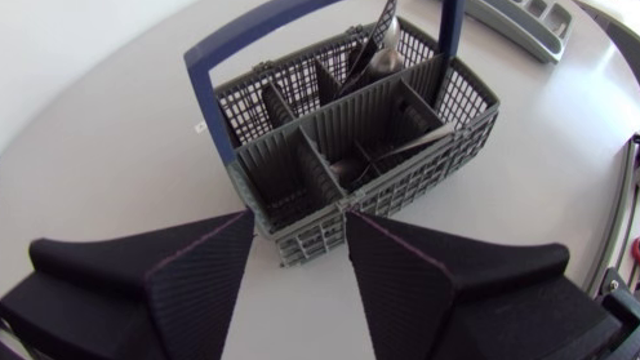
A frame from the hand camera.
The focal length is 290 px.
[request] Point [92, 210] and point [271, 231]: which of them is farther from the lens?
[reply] Point [92, 210].
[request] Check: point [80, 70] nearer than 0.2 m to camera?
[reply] Nope.
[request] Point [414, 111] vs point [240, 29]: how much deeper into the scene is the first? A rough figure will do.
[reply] Roughly 0.11 m.
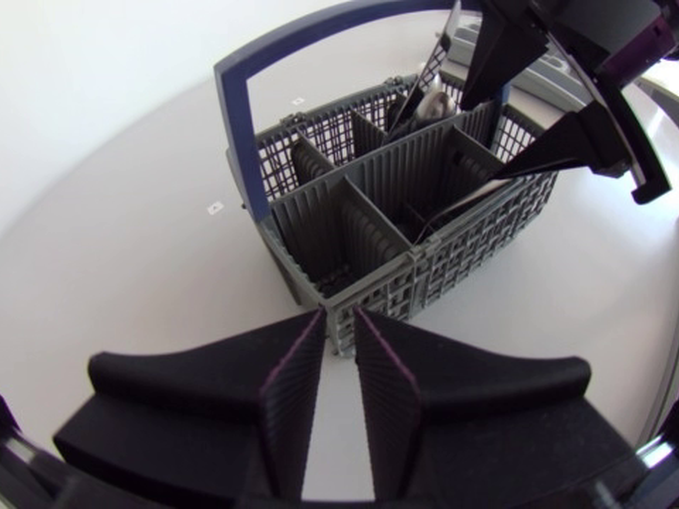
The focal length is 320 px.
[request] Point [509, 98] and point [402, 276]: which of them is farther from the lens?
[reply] Point [509, 98].
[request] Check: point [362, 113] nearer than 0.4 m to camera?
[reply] Yep.
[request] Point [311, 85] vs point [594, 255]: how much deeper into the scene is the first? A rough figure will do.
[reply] Roughly 0.23 m.
